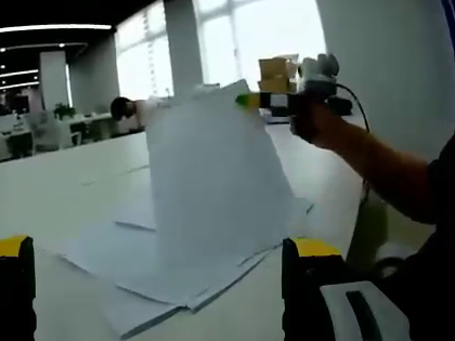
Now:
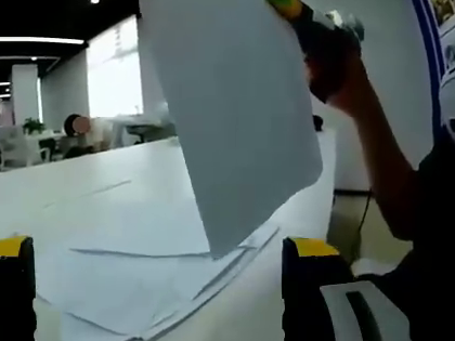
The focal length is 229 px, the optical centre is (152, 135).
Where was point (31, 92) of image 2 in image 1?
[60, 78]
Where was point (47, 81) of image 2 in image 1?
[75, 67]
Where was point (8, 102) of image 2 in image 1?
[36, 89]
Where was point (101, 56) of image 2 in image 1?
[129, 41]
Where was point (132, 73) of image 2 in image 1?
[162, 56]
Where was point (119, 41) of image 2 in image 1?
[147, 25]
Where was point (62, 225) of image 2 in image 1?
[102, 203]
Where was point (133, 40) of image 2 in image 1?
[161, 24]
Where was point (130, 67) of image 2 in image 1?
[159, 50]
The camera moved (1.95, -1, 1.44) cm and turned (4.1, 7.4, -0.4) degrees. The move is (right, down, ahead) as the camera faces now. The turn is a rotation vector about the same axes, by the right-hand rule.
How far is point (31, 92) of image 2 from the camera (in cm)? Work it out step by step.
Match in image 1: (60, 78)
Lens distortion: too large to triangulate
Depth by eye ≈ 526.9 cm
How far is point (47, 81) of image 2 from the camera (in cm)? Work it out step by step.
Match in image 1: (75, 67)
Lens distortion: too large to triangulate
Depth by eye ≈ 645.4 cm
